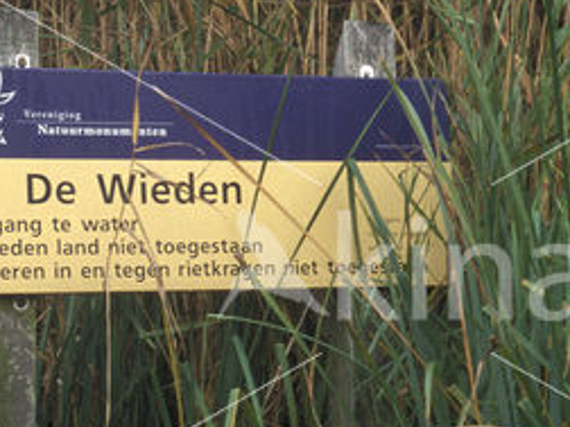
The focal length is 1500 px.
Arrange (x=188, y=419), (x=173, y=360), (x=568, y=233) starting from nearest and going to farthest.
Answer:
(x=568, y=233), (x=173, y=360), (x=188, y=419)

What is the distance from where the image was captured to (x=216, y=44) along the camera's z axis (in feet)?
9.40

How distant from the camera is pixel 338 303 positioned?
2.49 meters

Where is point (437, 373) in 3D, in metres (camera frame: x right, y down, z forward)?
(0.21, 0.22, 2.05)

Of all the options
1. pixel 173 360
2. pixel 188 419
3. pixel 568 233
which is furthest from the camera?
pixel 188 419

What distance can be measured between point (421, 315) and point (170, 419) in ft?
2.94

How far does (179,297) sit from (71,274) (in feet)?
1.78

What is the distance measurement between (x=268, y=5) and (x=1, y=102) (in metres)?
0.97

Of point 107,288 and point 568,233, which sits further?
point 107,288

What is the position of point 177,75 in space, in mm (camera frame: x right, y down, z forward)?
(-174, -225, 2483)

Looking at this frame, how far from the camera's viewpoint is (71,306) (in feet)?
9.23

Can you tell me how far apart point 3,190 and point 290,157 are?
18.8 inches

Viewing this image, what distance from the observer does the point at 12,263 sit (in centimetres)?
241

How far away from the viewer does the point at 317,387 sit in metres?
2.85

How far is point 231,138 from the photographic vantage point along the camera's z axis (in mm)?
2510

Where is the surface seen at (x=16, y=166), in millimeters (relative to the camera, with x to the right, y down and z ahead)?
(-419, -74, 2398)

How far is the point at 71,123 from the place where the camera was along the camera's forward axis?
7.98ft

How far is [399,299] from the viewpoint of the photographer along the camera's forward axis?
2.17m

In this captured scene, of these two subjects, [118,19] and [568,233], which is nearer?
[568,233]

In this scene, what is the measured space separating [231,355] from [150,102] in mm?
475

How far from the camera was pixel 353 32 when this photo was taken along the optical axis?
8.66ft

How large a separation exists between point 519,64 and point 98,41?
1.18 m

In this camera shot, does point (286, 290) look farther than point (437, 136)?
Yes
